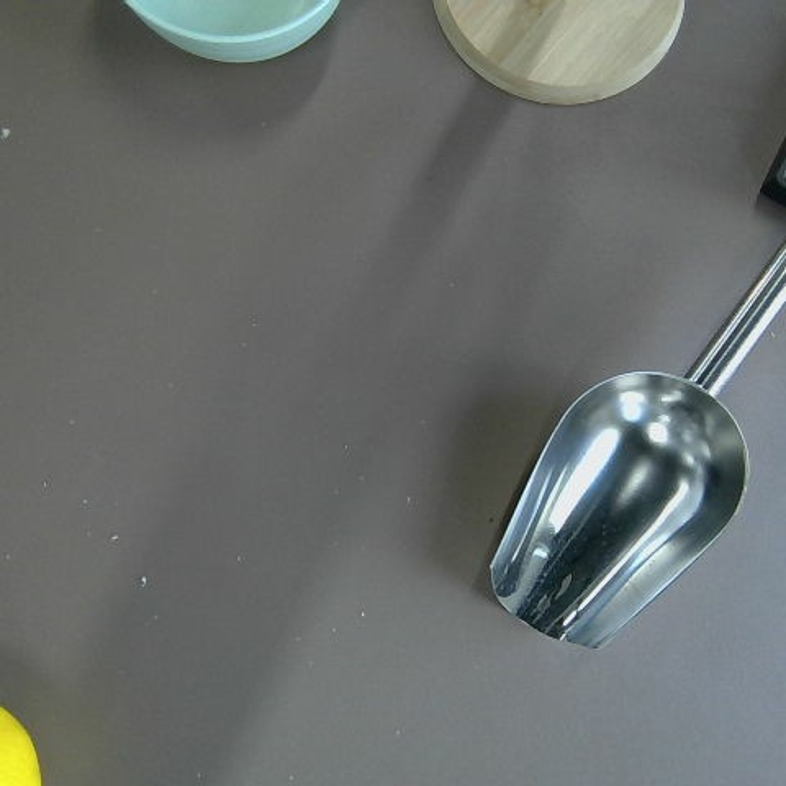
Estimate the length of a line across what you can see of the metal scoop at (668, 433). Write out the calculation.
True size ≈ 8.8 cm
Endpoints: (613, 378), (739, 504)
Apparent size = √((739 - 613)² + (504 - 378)²) = 178 px
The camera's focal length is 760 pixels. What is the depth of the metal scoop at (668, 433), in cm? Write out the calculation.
Distance from the camera = focal length · true size / apparent size = 760 · 8.8 / 178 = 37.6 cm
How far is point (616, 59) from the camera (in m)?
0.436
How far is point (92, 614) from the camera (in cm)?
38.6
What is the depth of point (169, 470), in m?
0.398
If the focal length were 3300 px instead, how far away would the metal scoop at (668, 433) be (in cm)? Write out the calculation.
Distance from the camera = focal length · true size / apparent size = 3300 · 8.8 / 178 = 163.1 cm
